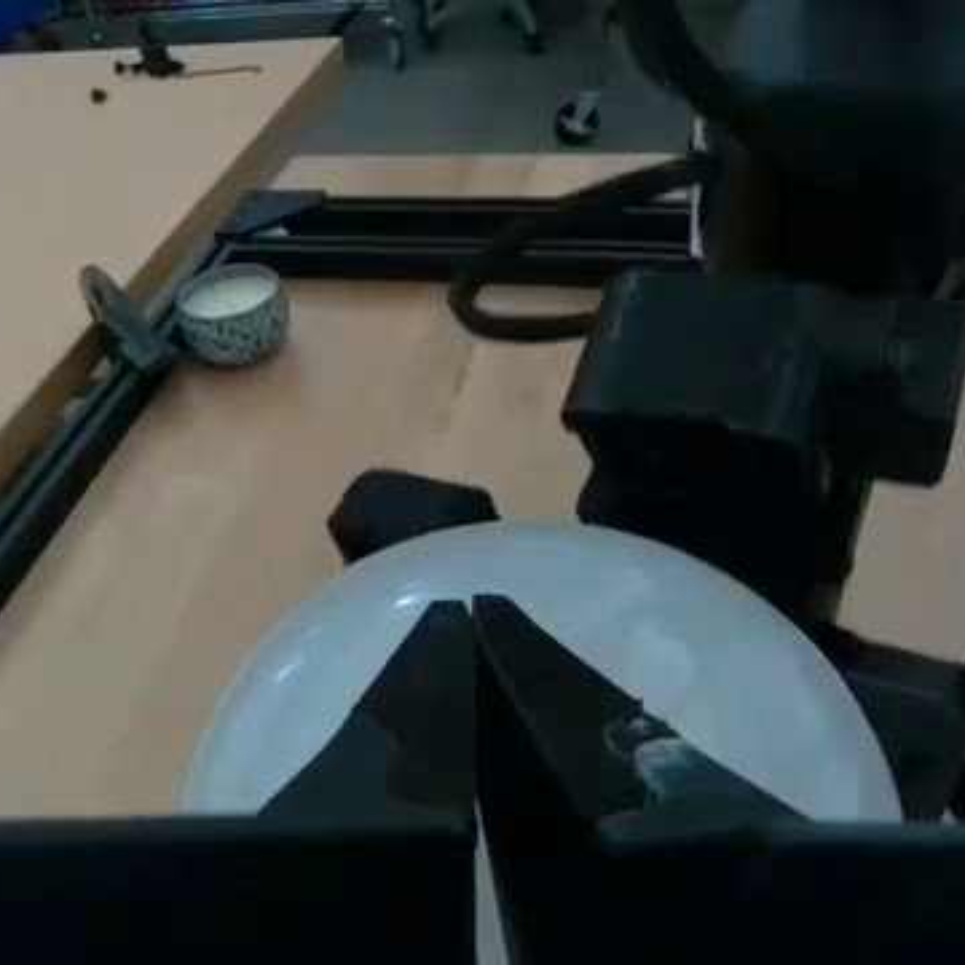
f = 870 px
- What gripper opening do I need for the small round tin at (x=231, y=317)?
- 5.5 cm
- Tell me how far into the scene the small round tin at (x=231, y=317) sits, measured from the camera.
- 41.6 cm
